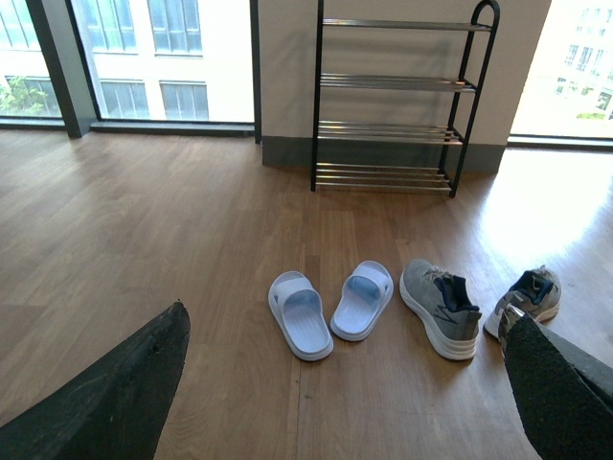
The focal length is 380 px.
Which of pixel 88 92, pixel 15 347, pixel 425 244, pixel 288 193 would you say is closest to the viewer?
pixel 15 347

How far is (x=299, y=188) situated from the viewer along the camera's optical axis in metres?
1.306

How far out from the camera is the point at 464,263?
96.1 cm

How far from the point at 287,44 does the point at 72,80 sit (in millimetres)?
1029

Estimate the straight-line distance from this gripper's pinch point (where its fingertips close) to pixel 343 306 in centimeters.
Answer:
69.9

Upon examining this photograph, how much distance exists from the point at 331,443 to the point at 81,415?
1.960ft

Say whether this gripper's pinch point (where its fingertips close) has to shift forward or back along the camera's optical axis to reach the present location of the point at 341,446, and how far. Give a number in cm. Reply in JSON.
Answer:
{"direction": "forward", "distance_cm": 47.5}

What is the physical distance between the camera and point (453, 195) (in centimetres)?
127.6

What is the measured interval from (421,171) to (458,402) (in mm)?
986

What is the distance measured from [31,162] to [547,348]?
180.5 cm

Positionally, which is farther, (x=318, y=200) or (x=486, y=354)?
(x=318, y=200)

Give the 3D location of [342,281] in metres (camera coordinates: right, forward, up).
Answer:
(0.085, 0.899, -0.109)

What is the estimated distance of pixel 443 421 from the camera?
0.621 meters

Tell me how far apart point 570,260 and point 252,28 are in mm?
1305

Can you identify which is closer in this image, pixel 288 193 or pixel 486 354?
pixel 486 354

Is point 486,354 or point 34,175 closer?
point 486,354

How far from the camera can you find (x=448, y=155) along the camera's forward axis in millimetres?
1436

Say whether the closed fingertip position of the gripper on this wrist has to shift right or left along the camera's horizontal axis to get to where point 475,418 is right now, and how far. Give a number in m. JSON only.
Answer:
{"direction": "right", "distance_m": 0.267}

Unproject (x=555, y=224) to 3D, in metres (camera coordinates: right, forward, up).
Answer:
(0.742, 1.130, 0.030)

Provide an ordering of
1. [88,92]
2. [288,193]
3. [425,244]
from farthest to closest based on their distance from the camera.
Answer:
[88,92] > [288,193] > [425,244]

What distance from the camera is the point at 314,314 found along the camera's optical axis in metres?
0.773

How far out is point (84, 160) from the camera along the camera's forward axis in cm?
148.7

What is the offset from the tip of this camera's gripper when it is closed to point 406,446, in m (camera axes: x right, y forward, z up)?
(0.144, 0.474, -0.299)

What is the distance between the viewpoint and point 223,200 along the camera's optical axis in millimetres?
1219

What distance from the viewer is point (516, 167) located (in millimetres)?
1502

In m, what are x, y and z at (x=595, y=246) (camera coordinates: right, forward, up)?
(0.789, 1.033, -0.033)

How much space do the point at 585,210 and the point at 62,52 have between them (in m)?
2.056
